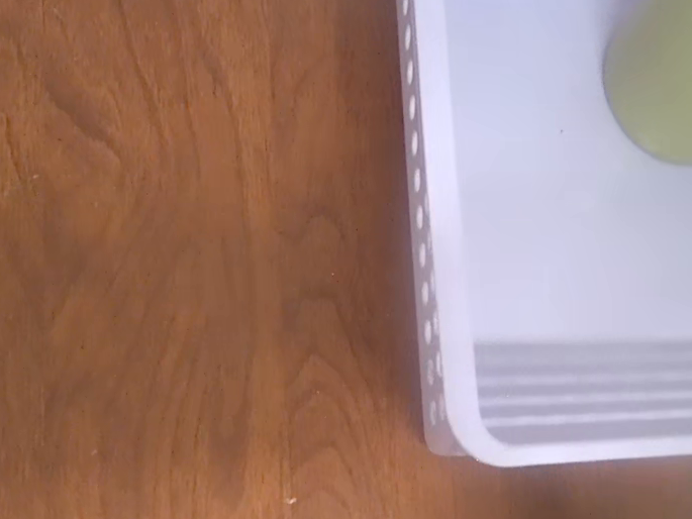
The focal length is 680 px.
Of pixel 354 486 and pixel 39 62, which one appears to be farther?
pixel 39 62

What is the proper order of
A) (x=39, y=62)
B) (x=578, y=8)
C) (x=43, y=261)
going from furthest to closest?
(x=578, y=8) > (x=39, y=62) > (x=43, y=261)

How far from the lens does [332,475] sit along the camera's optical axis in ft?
0.867

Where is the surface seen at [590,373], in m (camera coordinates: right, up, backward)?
(0.111, -0.048, -0.291)

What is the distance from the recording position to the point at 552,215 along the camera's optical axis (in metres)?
0.311

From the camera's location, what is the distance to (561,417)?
0.929 ft

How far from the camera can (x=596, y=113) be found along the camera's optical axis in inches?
13.01

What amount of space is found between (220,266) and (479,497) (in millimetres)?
137

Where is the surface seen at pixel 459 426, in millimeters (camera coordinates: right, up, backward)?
(34, -47, -195)

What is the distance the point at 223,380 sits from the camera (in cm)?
27.0

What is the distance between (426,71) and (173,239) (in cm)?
11.9

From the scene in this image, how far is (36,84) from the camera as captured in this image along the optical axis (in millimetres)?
295

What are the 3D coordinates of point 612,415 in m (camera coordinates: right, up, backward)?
(0.121, -0.066, -0.287)

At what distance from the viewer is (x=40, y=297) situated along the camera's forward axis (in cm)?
27.0

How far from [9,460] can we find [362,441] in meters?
0.124

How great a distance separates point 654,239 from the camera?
12.38 inches

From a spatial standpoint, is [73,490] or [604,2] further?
[604,2]

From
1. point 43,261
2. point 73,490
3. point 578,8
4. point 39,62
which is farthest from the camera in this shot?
point 578,8

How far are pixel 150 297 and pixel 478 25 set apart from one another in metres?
0.190

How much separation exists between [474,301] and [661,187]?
11.6cm

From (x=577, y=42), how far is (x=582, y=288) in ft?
0.389

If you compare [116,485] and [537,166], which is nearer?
[116,485]

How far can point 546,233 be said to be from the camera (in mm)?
308
